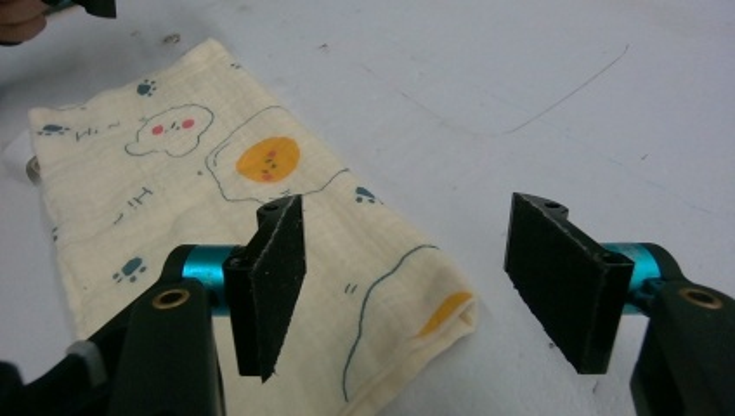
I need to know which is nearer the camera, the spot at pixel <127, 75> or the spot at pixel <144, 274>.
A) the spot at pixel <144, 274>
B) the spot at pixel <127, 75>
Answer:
A
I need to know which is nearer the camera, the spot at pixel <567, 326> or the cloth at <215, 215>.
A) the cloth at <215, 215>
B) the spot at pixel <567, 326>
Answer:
B
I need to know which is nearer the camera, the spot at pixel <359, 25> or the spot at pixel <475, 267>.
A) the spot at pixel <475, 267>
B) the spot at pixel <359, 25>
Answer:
A
